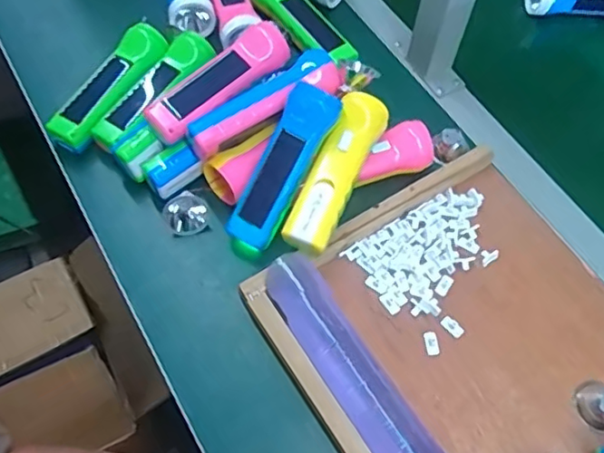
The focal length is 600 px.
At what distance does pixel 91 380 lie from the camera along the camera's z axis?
855 millimetres

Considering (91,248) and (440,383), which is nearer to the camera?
(440,383)

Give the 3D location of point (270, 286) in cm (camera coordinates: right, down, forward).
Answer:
(-2.8, 5.4, 53.2)

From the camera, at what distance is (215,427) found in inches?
19.67

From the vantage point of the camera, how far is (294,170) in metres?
0.54

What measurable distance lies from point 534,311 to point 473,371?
0.08 m

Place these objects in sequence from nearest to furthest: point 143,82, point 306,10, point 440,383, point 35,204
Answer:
point 440,383 → point 143,82 → point 306,10 → point 35,204

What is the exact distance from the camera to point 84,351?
33.10 inches

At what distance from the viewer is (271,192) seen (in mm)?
546

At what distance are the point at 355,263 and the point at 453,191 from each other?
12.9 centimetres

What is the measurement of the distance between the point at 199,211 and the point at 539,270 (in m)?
0.33

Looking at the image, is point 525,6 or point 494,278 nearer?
point 494,278

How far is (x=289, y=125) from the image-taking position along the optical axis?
54.6 cm

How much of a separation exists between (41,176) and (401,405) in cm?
122.9

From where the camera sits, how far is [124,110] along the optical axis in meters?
0.61

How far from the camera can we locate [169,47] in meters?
0.65

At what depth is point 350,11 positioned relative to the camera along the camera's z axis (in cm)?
75.9

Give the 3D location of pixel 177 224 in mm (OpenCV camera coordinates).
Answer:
(-119, -2, 570)

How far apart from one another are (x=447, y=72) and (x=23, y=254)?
101.2 centimetres

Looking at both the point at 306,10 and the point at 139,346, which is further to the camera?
the point at 139,346

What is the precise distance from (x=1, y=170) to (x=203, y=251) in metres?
1.08

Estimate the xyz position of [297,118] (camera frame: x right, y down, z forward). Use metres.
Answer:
(-0.004, -0.099, 0.544)

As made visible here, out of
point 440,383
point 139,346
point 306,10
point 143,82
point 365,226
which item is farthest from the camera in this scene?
point 139,346
